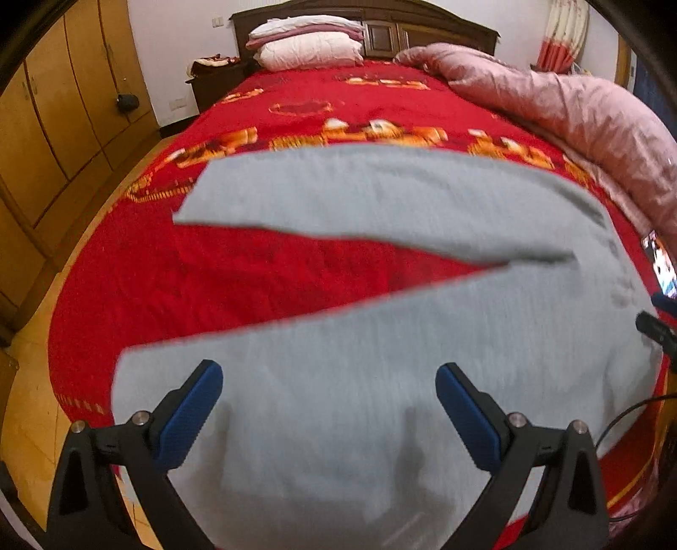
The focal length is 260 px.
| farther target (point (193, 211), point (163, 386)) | point (193, 211) |
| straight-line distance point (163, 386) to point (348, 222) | 7.6 inches |
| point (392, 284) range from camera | 7.0 inches |
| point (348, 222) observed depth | 8.5 inches |
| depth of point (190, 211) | 9.6 inches |
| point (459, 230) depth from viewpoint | 7.6 inches |
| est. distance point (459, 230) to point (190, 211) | 10.5 inches |
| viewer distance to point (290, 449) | 4.9 inches |
